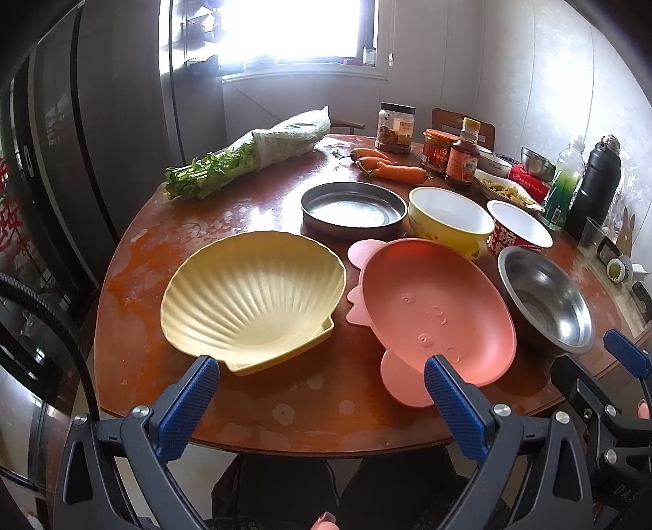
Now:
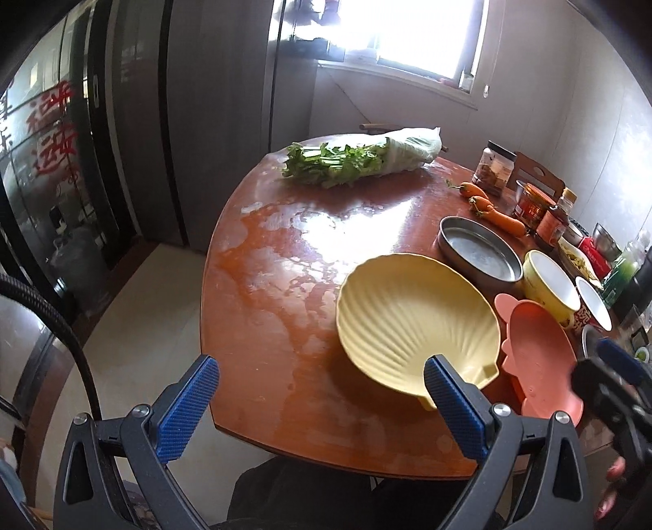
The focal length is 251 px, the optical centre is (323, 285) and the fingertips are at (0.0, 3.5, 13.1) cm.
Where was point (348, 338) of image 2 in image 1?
[171, 327]
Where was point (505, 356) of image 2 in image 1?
[352, 306]
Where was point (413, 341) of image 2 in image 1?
[247, 312]
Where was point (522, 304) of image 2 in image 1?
[393, 244]
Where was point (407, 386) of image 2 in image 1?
[235, 356]
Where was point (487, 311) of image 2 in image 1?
[334, 263]
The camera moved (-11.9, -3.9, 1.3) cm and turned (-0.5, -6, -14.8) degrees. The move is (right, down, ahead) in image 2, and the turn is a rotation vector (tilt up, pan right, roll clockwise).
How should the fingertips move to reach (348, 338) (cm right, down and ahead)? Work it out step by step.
Match in image 1: (171, 327)
Lens distortion: too large to triangulate
Estimated depth ≈ 17.1 cm
Right of the camera = (x − centre x) × depth / focal length = (348 − 323) × 17.1 / 251 = 1.7 cm
Down from the camera = (y − centre y) × depth / focal length = (338 − 285) × 17.1 / 251 = 3.6 cm
From the fingertips = (right, down, depth) − fingertips = (1.7, 3.6, 17.1) − (0.0, 3.5, 13.1) = (1.7, 0.1, 4.0) cm
Is that point where the fingertips would close? no
